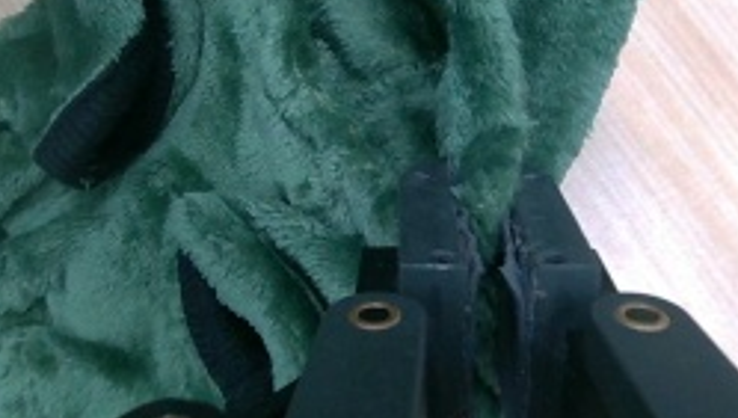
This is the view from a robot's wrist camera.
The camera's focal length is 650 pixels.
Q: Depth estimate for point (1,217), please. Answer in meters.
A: Around 0.156 m.
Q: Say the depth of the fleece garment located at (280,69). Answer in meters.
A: Around 0.114 m.
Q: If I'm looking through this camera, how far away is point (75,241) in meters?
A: Around 0.152 m.
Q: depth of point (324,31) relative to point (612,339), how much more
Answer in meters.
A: Around 0.053 m.
